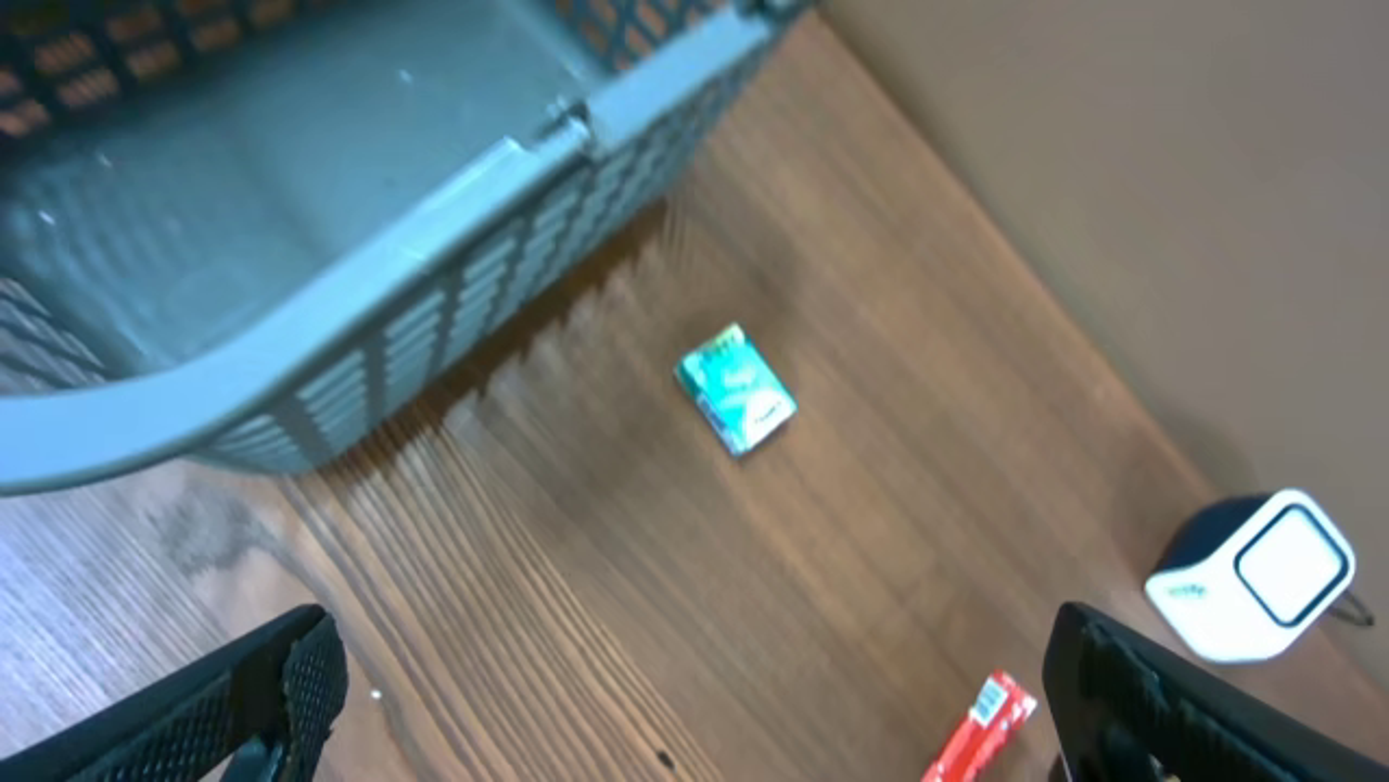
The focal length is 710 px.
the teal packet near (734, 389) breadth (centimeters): 7.4
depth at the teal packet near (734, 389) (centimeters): 47.1
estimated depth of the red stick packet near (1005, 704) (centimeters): 49.9
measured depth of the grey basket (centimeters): 41.5
